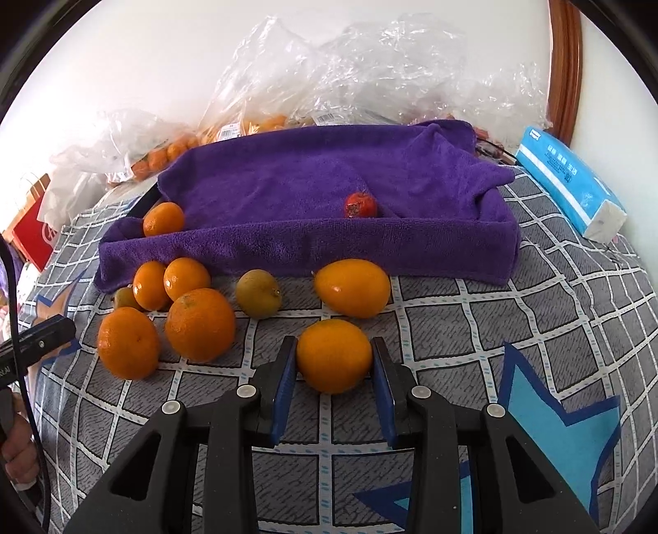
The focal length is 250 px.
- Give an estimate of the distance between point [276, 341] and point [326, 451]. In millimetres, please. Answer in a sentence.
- In the real scene, point [276, 341] and point [326, 451] are separated by 64 millimetres, point to point.
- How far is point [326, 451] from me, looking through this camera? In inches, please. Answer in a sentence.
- The camera is separated from point [326, 451] by 3.6 inches.
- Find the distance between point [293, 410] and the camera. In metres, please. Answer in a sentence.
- The distance from the camera to point [293, 410] is 0.105 metres.
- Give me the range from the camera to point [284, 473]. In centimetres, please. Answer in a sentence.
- Looking through the camera, point [284, 473] is about 8.2 centimetres away.
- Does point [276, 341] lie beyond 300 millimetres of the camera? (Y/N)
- N
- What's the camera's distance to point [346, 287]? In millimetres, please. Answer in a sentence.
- From the viewpoint of this photo, point [346, 287] is 125 millimetres away.
